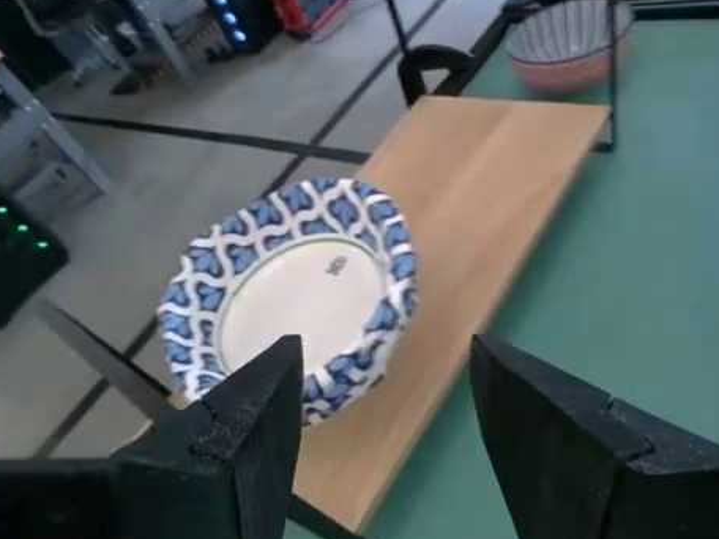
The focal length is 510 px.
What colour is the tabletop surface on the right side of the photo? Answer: The tabletop surface is green.
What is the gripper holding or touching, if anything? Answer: Nothing, as far as can be seen
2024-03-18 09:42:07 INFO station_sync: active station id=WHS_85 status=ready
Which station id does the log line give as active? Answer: WHS_85
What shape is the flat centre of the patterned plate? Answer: Round
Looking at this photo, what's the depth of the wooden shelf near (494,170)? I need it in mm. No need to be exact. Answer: about 454 mm
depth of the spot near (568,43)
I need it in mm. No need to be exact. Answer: about 573 mm
